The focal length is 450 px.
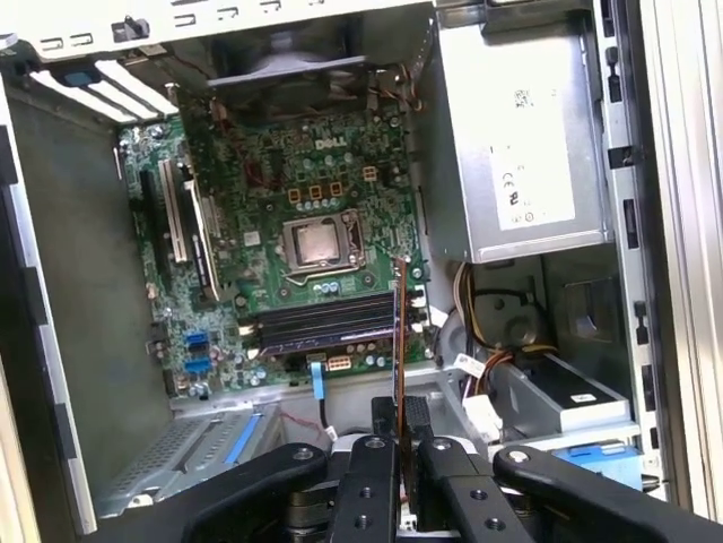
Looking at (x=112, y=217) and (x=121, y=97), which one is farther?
(x=112, y=217)

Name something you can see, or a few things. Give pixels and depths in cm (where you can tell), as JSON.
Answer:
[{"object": "ram", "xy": [398, 322]}, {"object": "processor socket", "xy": [318, 242], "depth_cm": 38.6}]

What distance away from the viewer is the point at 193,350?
0.391m

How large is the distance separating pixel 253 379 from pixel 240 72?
258mm

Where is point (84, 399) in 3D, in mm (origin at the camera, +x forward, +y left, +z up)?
(291, 183, -81)

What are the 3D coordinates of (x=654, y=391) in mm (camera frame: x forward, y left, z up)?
(248, -164, -65)

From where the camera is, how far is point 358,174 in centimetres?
38.7

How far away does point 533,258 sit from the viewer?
1.318ft

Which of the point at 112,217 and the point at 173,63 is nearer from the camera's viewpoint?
the point at 173,63

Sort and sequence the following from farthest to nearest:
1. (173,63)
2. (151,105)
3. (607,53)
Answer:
(151,105)
(173,63)
(607,53)

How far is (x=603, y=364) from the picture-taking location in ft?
0.941

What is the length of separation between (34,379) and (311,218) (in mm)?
224

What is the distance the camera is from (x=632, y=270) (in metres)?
0.242

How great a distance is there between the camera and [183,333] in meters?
0.397

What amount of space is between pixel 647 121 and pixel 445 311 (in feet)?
0.720

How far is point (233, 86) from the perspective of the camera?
0.248m

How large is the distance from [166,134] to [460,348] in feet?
1.060

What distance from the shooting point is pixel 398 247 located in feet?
1.286
